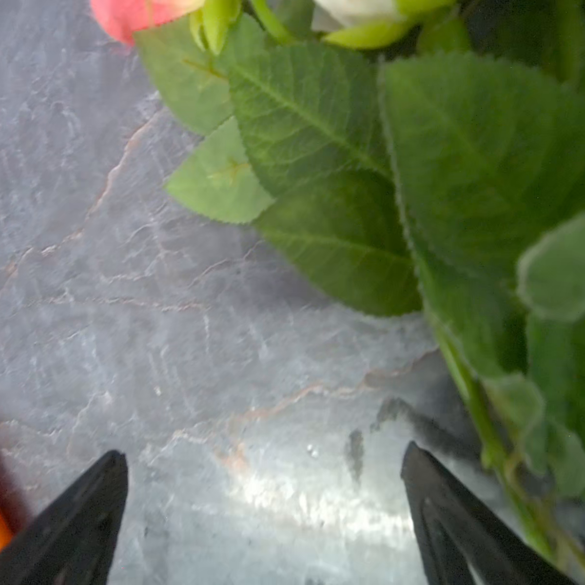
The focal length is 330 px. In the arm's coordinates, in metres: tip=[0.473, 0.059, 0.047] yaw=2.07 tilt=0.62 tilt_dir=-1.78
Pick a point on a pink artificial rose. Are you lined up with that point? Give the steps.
Pink artificial rose: pixel (119, 25)
Where the gripper would land if lowered straight down: (302, 419)
Gap right in the image ≈ -0.061 m
Gap up in the image ≈ 0.135 m
Image right, in the arm's axes = (cos(yaw), sin(yaw)) = (cos(2.07), sin(2.07)) = (-0.479, 0.878)
Image up, in the arm's axes = (-sin(yaw), cos(yaw)) = (-0.878, -0.479)
Move = gap right × image right + gap up × image up = -0.061 × (-0.479, 0.878) + 0.135 × (-0.878, -0.479) = (-0.089, -0.118) m
Target = tip + move = (0.473, 0.059) + (-0.089, -0.118) = (0.384, -0.059) m
Length of the move = √((-0.089)² + (-0.118)²) = 0.148 m
Lined up (within 0.02 m)? 0.148 ≥ 0.02, so no
